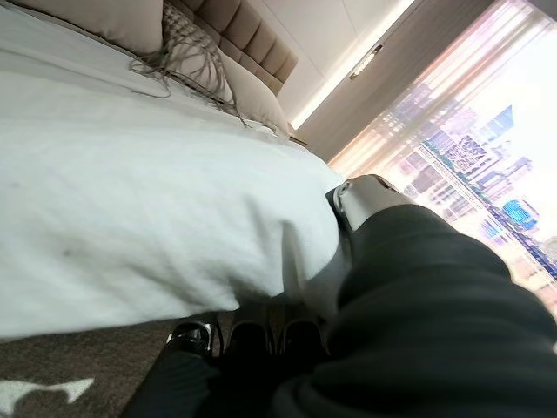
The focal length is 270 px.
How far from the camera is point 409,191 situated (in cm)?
271.4

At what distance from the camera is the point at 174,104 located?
0.969m

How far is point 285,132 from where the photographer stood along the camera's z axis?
1853 mm

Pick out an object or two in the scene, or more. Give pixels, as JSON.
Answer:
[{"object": "duvet", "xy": [130, 226]}]

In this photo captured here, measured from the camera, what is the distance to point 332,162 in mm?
3226
